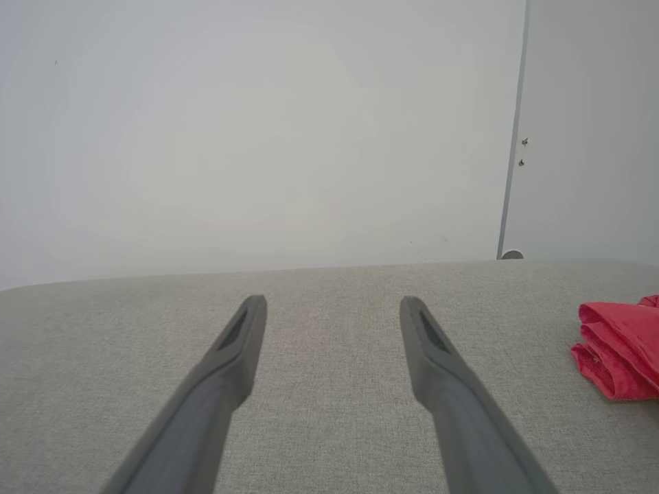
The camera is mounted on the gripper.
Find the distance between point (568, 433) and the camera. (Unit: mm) Approx. 213 mm
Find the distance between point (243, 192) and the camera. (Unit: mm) Approx. 632 mm
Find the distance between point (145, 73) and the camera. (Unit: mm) Approx. 551 mm
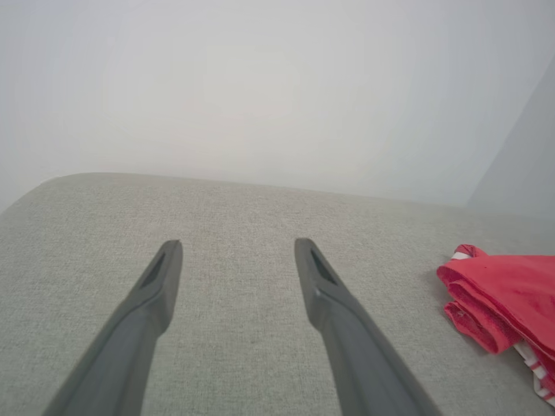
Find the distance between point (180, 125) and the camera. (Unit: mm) Approx. 596 mm
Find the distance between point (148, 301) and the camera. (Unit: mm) Approx. 71 mm
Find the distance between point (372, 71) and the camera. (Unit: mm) Approx. 593 mm
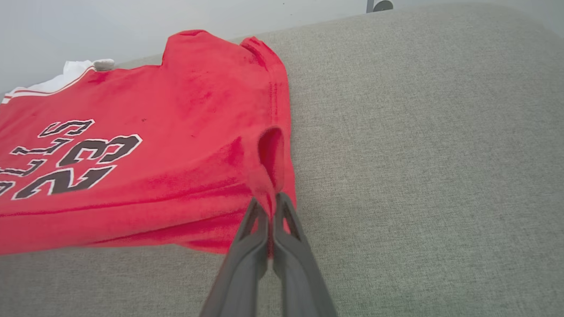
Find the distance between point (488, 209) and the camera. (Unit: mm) Approx. 185 mm
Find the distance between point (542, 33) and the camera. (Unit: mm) Approx. 290 mm
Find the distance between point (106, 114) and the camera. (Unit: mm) Approx. 273 mm
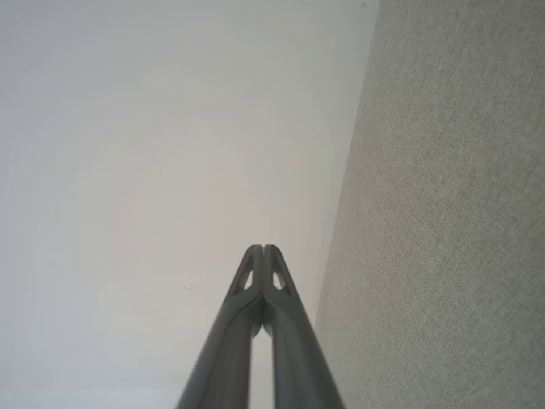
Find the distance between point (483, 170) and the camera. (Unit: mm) Approx. 153 mm
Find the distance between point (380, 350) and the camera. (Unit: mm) Approx. 274 mm
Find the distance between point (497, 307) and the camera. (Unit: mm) Approx. 145 mm
